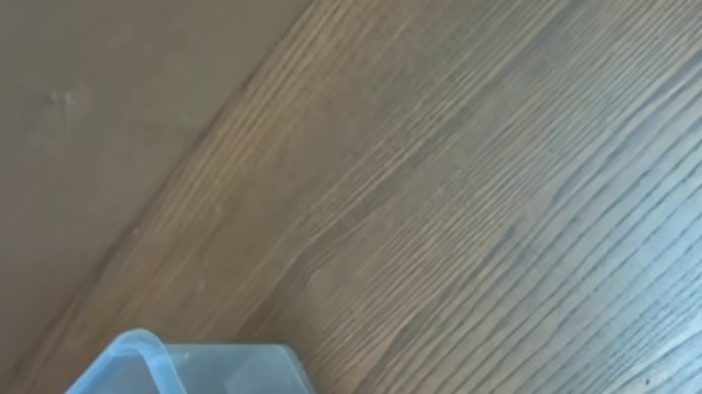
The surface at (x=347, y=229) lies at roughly 52 cm from the camera.
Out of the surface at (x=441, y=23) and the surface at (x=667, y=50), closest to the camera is the surface at (x=667, y=50).
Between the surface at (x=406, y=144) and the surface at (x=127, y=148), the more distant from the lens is the surface at (x=127, y=148).
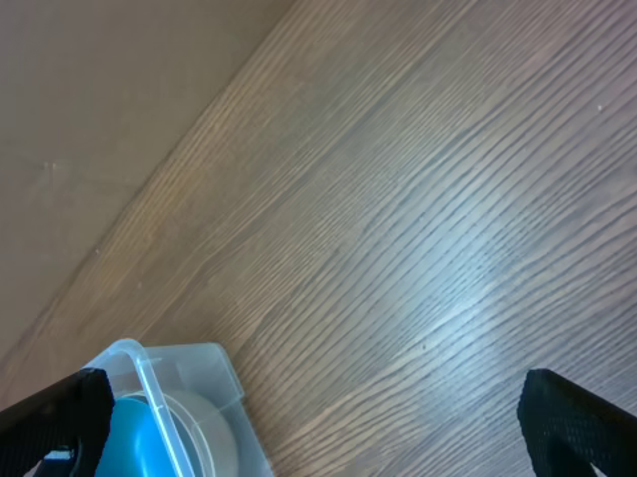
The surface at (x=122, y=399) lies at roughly 46 cm from the camera.
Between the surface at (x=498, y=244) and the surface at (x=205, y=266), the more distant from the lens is the surface at (x=205, y=266).
